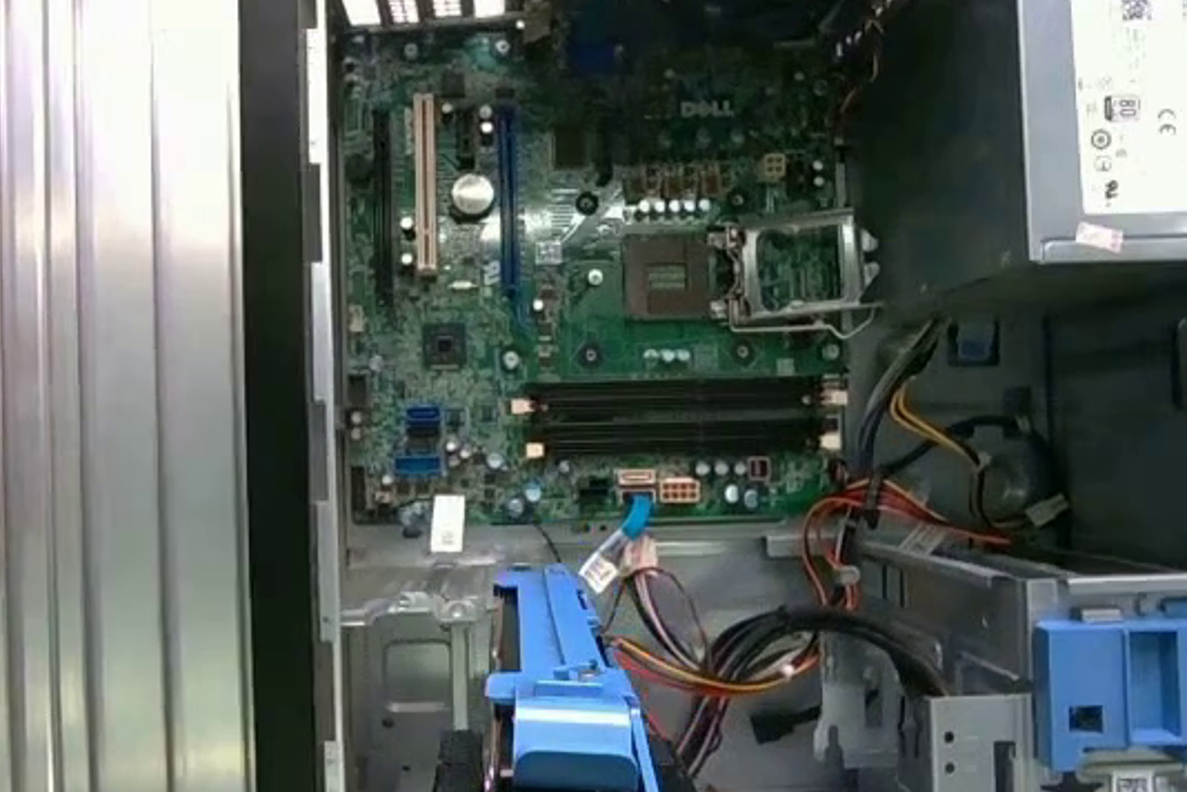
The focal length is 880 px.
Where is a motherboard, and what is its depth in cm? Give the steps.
Pixel: (607, 265)
Endpoints: (603, 63), (609, 517)
Size in the image = sqrt((609 - 603)^2 + (517 - 63)^2) = 454 px
True size ≈ 22.5 cm
Distance from the camera = focal length * true size / size in the image = 880 * 22.5 / 454 = 43.6 cm
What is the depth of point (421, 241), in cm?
41.8
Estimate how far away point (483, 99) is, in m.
0.435
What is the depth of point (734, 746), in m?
0.445
